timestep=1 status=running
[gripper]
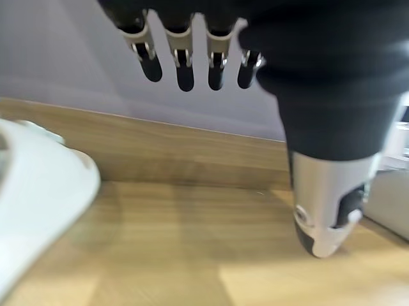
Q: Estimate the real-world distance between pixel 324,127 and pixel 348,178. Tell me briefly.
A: roughly 2.5 cm
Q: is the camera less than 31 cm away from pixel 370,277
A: Yes.
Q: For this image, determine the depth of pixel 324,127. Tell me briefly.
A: It's about 6.3 cm away.
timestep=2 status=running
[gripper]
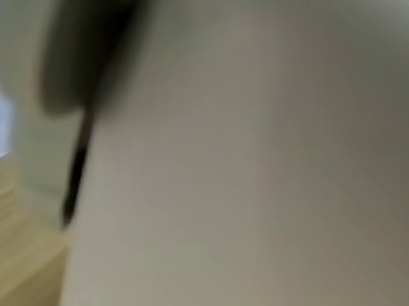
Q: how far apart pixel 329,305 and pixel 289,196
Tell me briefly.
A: That's roughly 2.1 cm.
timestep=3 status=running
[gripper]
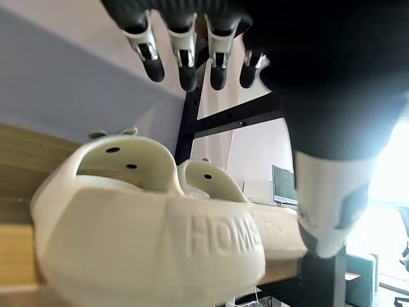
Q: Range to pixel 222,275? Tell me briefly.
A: Estimated at 6.9 cm.
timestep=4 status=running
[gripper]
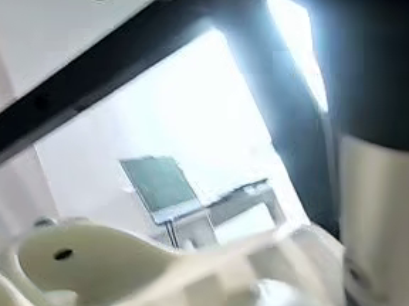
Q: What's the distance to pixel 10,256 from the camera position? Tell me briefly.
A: Close to 17.4 cm.
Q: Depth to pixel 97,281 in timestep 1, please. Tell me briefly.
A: About 9.2 cm from the camera.
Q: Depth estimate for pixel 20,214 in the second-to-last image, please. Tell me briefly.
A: It's 14.3 cm away.
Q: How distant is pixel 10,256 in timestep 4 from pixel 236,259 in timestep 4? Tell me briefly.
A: Around 10.3 cm, point to point.
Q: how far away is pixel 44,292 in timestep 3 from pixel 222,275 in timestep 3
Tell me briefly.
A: My estimate is 5.7 cm.
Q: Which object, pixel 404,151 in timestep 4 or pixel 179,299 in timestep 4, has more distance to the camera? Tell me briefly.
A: The more distant is pixel 179,299 in timestep 4.
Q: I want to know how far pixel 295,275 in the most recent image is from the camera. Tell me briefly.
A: The depth is 12.2 cm.
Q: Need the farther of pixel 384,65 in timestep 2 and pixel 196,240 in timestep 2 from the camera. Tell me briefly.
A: pixel 196,240 in timestep 2
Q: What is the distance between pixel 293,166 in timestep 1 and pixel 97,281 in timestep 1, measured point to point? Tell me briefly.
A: Looks like 10.7 cm.
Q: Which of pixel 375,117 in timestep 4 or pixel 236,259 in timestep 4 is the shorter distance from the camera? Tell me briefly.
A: I'd say pixel 375,117 in timestep 4.
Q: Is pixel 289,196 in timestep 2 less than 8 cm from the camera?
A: Yes.
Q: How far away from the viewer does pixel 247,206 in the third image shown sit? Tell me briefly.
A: 10.1 cm, roughly.
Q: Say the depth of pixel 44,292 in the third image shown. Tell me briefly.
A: Around 5.8 cm.
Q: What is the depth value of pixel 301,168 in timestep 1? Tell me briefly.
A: About 7.8 cm from the camera.
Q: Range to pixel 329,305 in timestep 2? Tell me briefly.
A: 6.6 cm from the camera.
